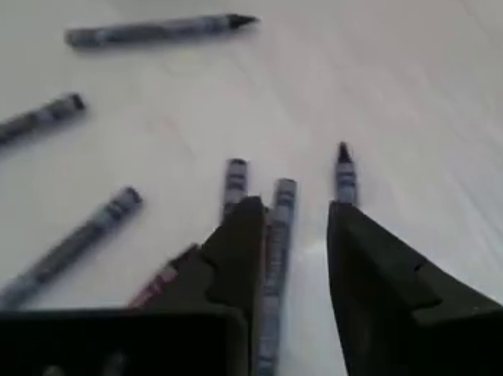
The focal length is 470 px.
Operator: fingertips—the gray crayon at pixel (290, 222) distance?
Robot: It measures 7.7 centimeters.
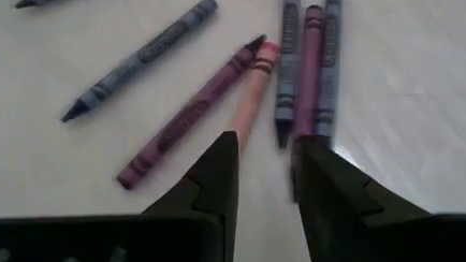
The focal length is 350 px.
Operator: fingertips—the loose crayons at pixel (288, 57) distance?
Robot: It measures 6.2 centimeters.
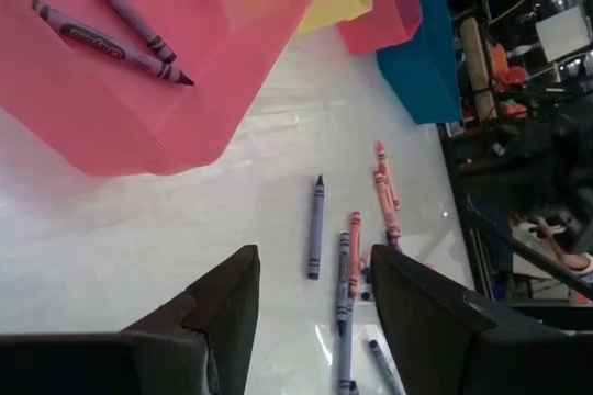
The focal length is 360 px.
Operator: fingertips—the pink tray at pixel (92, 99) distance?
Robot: It measures 8.5 centimeters.
